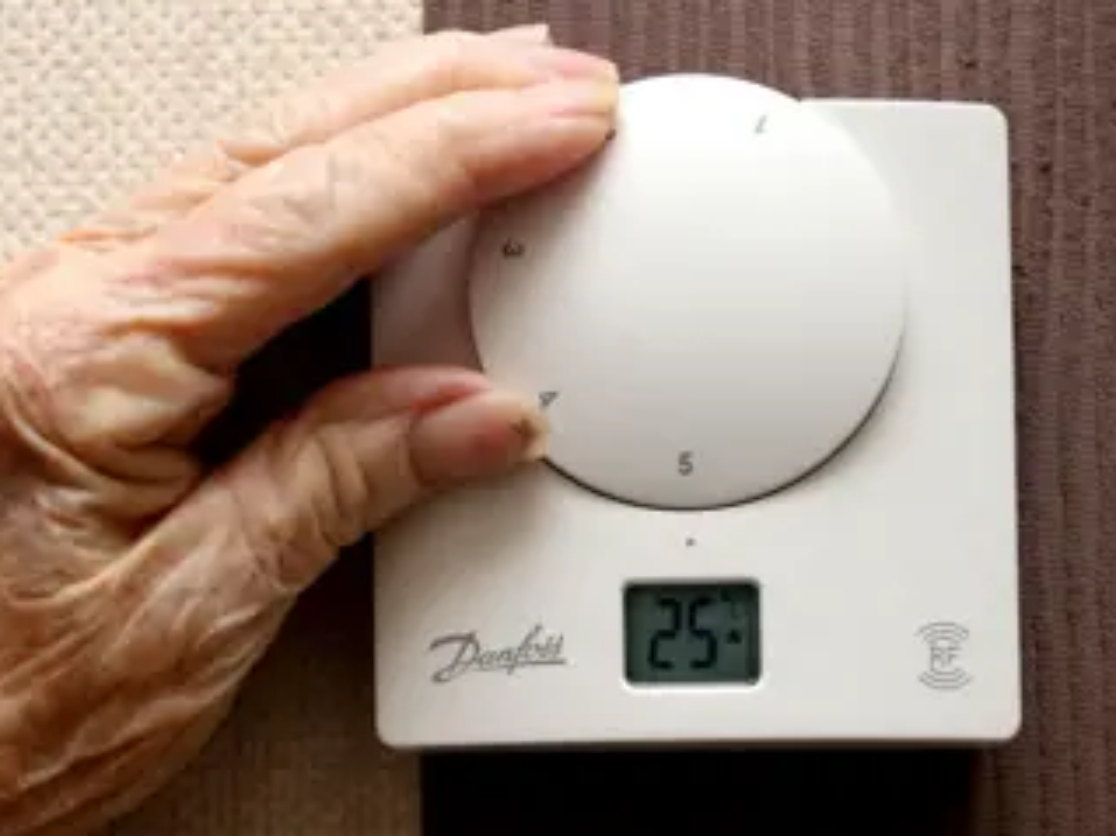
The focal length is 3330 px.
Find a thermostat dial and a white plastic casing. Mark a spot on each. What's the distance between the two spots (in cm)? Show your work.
Thermostat dial: at (697, 295), depth ≈ 43.4 cm
White plastic casing: at (725, 428), depth ≈ 43.8 cm
Offset across the image ≈ 1.8 cm
Depth offset = 43.8 - 43.4 = 0.4 cm
Total distance = √(offset across the image² + depth offset²) = √(1.8² + 0.4²) = 1.8 cm
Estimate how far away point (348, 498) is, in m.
0.431
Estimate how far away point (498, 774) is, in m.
0.462
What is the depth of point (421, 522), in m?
0.442
